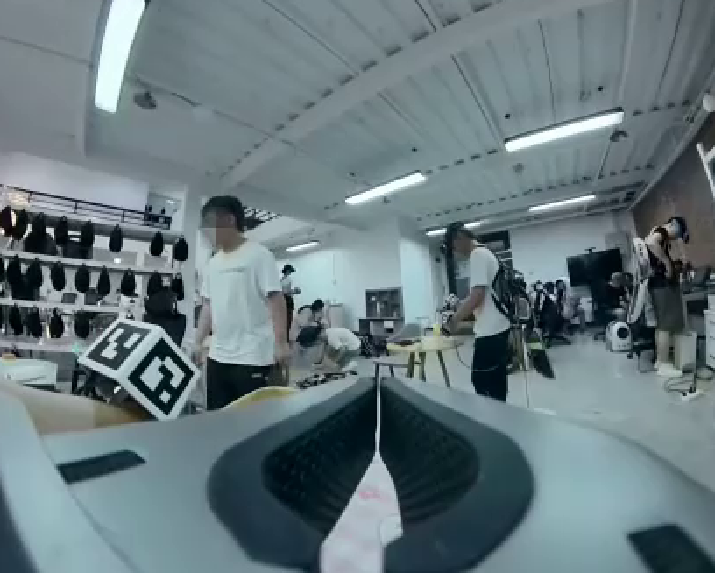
Quick one: depth of the spot at column 363, row 35? In m, please. Roughly is fine. Leave out the unit. -> 1.4
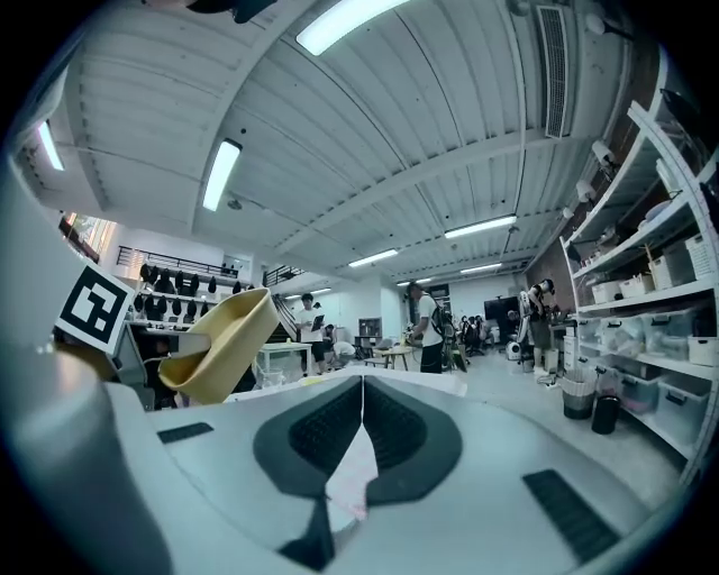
Quick one: depth of the spot at column 498, row 331? In m, please. Roughly is fine. Leave out the unit. -> 4.8
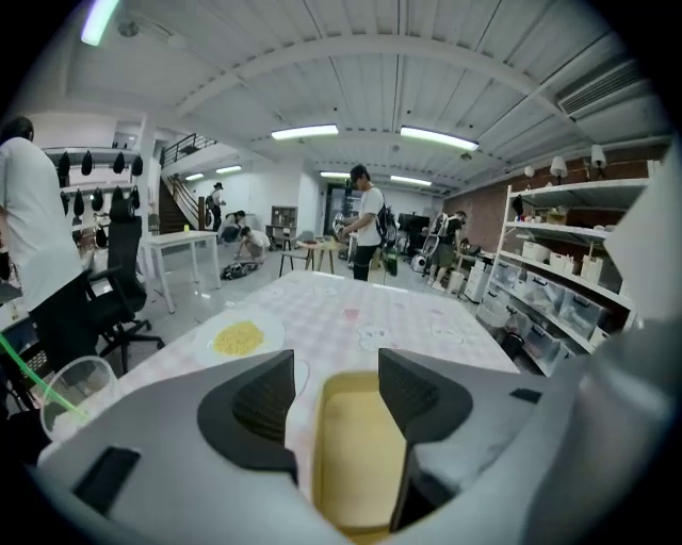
Quick one: depth of the spot at column 343, row 284? In m, please. Roughly is fine. Leave out the unit. -> 0.5
